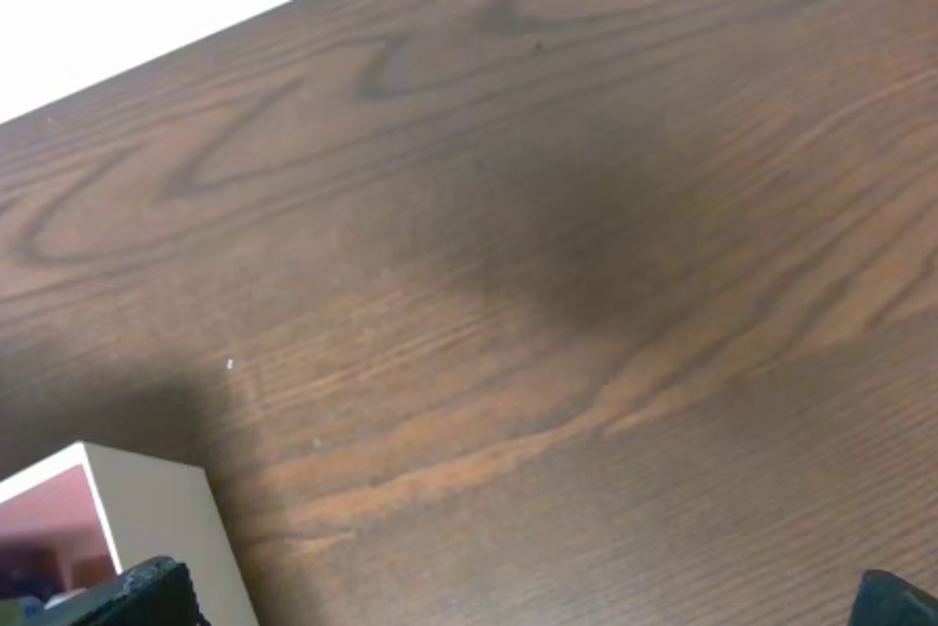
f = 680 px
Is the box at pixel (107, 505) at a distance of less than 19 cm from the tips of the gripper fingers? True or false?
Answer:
false
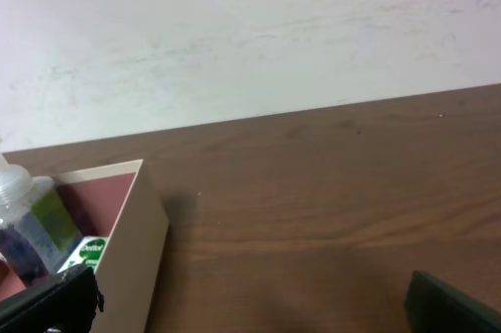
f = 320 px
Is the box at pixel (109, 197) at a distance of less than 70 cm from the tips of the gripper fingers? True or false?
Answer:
true
